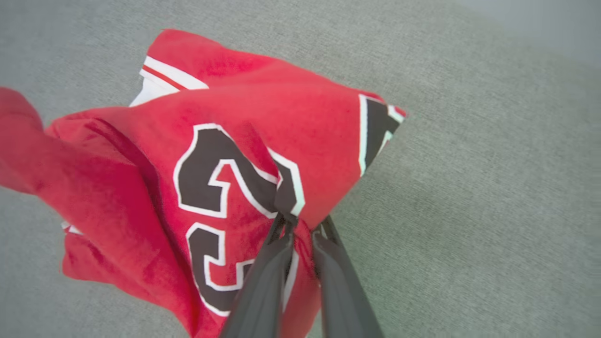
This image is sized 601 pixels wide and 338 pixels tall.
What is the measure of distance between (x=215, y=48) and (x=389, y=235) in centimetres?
17.3

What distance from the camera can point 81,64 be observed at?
194 millimetres

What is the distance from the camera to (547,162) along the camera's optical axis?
16.3 cm

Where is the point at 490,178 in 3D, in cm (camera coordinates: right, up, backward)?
(13.6, -0.7, -16.0)

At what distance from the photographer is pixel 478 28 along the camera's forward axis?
193 mm

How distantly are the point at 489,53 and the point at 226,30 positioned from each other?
22.1 cm

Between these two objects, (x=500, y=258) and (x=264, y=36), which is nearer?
(x=500, y=258)

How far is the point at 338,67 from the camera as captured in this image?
183 mm

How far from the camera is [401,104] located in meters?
0.174

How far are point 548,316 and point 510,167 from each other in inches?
4.01

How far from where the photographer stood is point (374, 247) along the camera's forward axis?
0.153 metres

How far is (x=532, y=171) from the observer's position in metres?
0.162

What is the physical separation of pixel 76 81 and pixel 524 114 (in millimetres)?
366

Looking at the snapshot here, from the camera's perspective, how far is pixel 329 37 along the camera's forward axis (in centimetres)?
19.0

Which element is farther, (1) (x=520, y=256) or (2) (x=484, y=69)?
(2) (x=484, y=69)

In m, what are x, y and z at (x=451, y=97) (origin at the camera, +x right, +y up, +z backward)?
(0.118, 0.055, -0.176)

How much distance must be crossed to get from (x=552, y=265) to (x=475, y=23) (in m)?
0.199

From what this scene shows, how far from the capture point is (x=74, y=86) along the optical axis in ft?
0.624

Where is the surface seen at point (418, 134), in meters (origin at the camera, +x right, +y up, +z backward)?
(0.087, 0.025, -0.168)

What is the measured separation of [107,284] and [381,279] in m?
0.194
